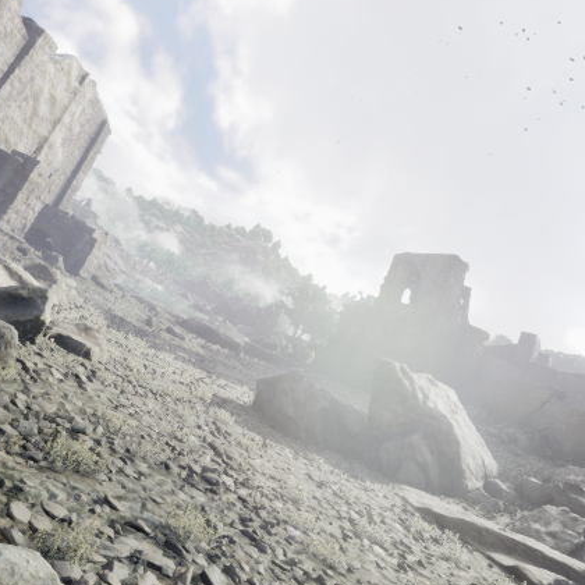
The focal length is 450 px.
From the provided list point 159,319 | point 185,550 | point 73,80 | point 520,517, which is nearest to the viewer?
point 185,550

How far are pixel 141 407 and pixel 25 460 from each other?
3.85 metres

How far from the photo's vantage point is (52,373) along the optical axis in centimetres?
645

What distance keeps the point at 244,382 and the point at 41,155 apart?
15761 millimetres

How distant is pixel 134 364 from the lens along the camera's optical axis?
1120 centimetres

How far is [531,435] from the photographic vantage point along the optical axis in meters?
20.5

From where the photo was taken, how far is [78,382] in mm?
6833

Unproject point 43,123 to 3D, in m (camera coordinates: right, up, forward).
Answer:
(-12.31, 8.51, 23.96)

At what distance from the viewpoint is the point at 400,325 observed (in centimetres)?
3218

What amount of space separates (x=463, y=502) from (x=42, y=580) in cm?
1330

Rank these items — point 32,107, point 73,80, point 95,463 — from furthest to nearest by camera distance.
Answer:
point 73,80 → point 32,107 → point 95,463

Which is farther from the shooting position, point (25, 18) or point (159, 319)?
point (159, 319)

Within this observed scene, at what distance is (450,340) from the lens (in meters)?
31.7

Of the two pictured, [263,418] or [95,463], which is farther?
[263,418]

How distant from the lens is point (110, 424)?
5575 millimetres

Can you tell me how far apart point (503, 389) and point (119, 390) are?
77.0 ft

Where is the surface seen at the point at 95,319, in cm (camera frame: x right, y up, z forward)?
(-663, -95, 1614)

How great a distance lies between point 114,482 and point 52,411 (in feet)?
4.60

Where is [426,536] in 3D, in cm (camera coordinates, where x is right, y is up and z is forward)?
(239, -430, 762)

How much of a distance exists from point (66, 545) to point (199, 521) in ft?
4.29

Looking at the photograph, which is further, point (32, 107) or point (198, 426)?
point (32, 107)

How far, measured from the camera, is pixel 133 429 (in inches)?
229

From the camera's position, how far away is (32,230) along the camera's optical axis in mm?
28080
